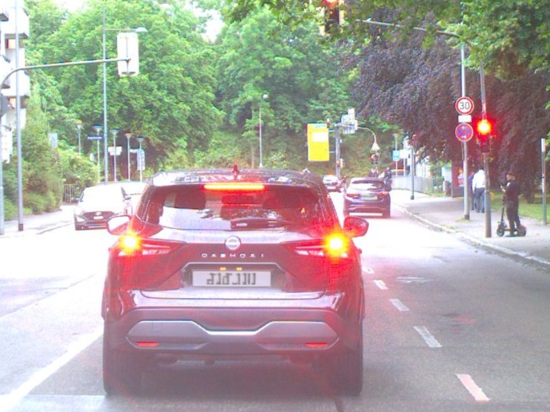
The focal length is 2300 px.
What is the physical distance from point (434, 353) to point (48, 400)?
17.9ft

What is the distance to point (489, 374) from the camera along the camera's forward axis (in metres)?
18.4

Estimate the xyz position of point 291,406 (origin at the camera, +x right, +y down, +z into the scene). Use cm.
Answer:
(11, 134, 1548)

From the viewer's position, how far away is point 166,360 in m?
15.3

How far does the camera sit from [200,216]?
49.8ft

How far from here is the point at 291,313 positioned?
15116 millimetres

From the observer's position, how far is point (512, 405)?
15851 mm

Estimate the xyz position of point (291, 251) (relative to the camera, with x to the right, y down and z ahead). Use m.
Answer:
(0.11, 0.30, 15.10)

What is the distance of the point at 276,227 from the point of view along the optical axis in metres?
15.2

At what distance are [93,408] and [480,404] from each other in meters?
2.62

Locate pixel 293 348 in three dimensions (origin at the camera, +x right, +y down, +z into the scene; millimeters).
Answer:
(122, 933, 15173)

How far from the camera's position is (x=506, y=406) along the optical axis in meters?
15.7

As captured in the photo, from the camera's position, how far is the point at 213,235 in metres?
15.2

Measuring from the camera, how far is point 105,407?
15.4 metres
